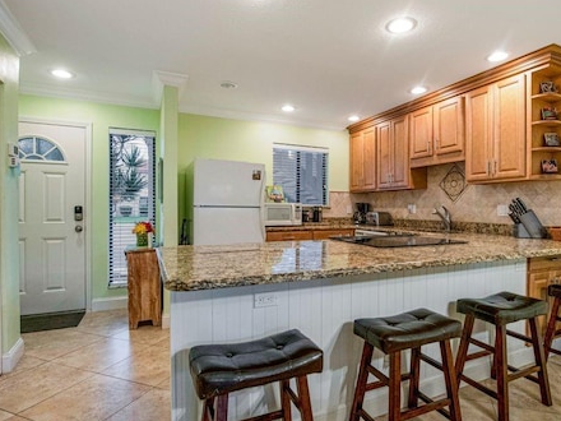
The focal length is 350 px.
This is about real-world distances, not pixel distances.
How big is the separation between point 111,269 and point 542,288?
13.6 ft

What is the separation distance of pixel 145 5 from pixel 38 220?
273 cm

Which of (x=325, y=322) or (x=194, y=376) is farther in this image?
(x=325, y=322)

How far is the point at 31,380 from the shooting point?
239cm

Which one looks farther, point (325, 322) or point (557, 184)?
point (557, 184)

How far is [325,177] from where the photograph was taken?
16.3 feet

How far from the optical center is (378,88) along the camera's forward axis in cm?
341

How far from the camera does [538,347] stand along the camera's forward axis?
6.11 ft

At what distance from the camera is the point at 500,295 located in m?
2.03

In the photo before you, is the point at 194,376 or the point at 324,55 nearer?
the point at 194,376

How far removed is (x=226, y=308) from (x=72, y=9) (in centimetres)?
206

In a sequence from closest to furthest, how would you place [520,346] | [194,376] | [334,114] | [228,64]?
[194,376] → [520,346] → [228,64] → [334,114]

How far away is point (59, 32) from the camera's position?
249 cm

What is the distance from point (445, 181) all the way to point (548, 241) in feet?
4.72

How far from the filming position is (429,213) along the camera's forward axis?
4.08m

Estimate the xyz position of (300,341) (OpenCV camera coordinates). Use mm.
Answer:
(85, 528, 1394)

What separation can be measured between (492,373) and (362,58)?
8.07 feet

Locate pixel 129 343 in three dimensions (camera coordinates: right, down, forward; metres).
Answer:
(-1.26, 1.12, 3.01)

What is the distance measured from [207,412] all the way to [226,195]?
2.47 metres

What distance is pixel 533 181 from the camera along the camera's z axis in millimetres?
2897

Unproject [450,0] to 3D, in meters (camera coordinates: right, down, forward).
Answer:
(0.98, -1.20, 1.92)

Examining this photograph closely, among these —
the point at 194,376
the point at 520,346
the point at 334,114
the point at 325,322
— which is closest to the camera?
the point at 194,376

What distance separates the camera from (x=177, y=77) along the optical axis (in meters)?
3.23
